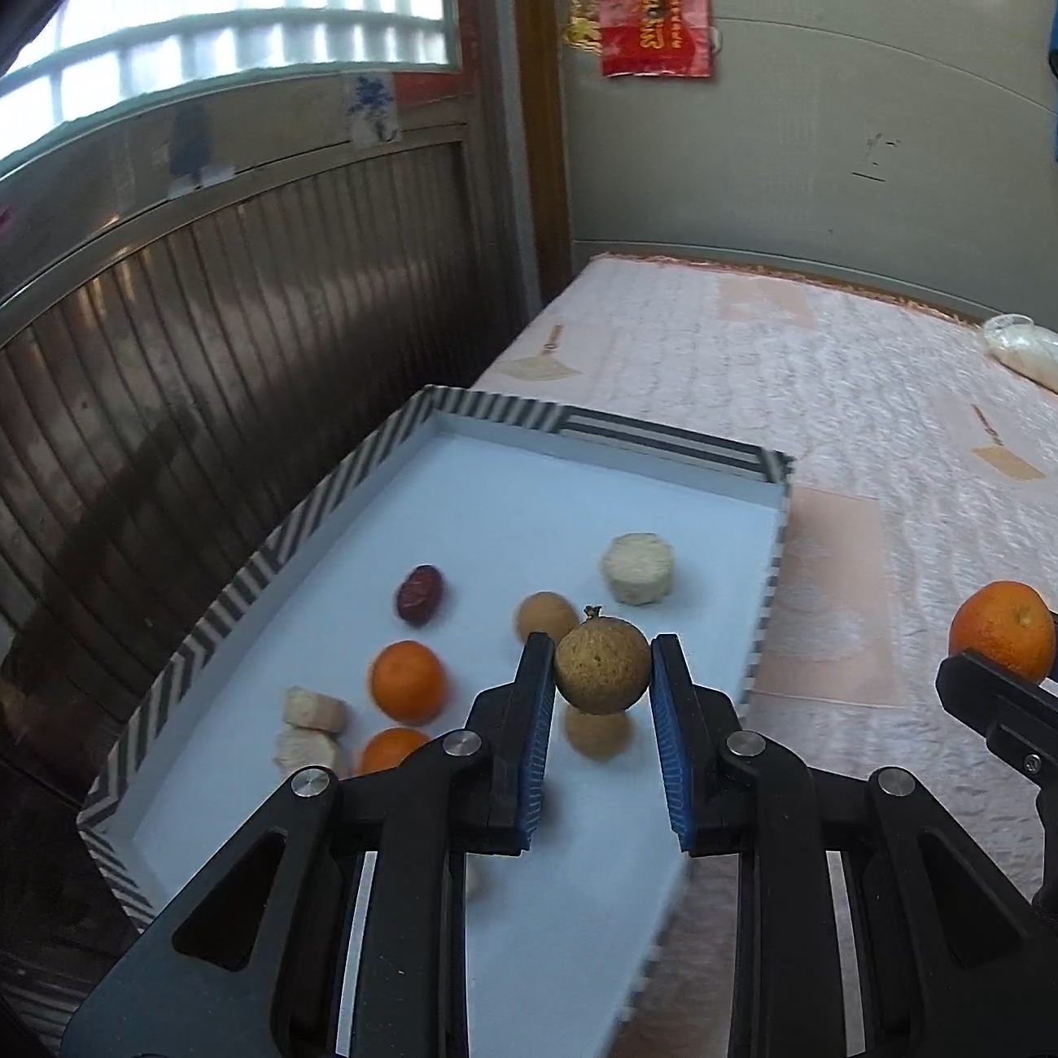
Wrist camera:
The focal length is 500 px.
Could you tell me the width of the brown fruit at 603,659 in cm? Maybe 2.2cm.
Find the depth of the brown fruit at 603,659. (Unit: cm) I'd estimate 10.8cm.
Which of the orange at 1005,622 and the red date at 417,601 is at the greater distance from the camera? The red date is further.
